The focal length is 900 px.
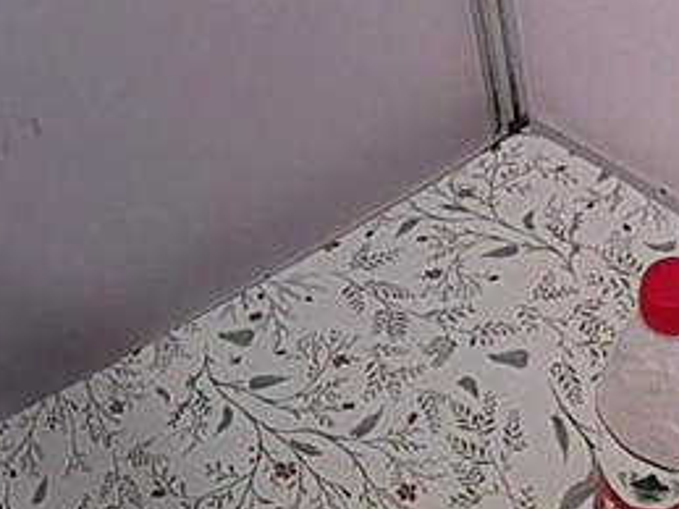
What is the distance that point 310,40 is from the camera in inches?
30.33

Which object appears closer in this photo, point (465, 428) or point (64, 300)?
point (465, 428)

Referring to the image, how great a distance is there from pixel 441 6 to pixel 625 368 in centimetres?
51.5

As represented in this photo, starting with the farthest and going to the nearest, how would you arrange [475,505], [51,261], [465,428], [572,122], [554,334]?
[572,122], [51,261], [554,334], [465,428], [475,505]

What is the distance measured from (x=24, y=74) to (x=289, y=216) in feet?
0.97

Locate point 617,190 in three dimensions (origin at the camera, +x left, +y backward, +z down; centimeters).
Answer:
(-25.0, -77.6, -5.4)

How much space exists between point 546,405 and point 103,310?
399 millimetres

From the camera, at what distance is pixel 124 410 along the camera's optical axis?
2.282 ft

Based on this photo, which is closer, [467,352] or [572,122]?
[467,352]

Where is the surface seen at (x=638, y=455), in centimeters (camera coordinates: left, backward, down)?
(-15.0, -42.4, 9.9)

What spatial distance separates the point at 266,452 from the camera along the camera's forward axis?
637 millimetres

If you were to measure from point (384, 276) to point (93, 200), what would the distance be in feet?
0.83

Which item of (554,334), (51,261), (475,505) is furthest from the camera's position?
(51,261)

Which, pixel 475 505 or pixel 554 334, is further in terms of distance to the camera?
pixel 554 334

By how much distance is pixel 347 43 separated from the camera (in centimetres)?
79.1

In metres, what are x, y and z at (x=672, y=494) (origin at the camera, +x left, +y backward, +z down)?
(-0.175, -0.434, 0.123)

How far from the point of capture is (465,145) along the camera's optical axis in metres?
0.93

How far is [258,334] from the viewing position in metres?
0.73

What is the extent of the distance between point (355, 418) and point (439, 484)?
90mm

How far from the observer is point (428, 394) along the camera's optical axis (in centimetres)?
64.6

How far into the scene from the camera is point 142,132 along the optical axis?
722mm

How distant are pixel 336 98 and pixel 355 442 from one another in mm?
332

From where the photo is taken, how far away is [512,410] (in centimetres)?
62.0
